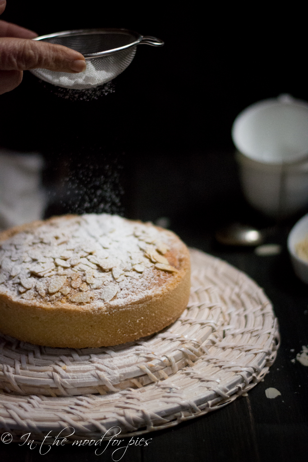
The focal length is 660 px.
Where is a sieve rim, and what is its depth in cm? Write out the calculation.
Pixel: (97, 31)
Edges: (32, 39), (145, 38)
Size in pixels = √((145 - 32)² + (39 - 38)²) = 113 px
Actual size ≈ 8.4 cm
Depth = focal length · actual size / size in pixels = 660 · 8.4 / 113 = 49.1 cm
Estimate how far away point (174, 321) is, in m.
0.47
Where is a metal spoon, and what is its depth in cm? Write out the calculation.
Pixel: (239, 235)
Edges: (215, 234), (264, 236)
Size in pixels = √((264 - 215)² + (236 - 234)²) = 49 px
Actual size ≈ 4.6 cm
Depth = focal length · actual size / size in pixels = 660 · 4.6 / 49 = 62.0 cm
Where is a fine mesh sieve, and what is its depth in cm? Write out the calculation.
Pixel: (95, 54)
Edges: (33, 73), (162, 40)
Size in pixels = √((162 - 33)² + (73 - 40)²) = 133 px
Actual size ≈ 9.6 cm
Depth = focal length · actual size / size in pixels = 660 · 9.6 / 133 = 47.6 cm
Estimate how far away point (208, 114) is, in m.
0.78
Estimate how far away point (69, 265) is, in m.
0.45
